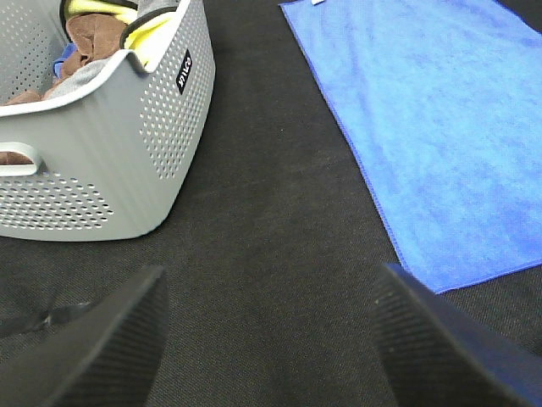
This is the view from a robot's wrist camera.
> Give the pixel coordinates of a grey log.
This photo doesn't show any grey log.
> Find any towel and give the pixel.
column 440, row 127
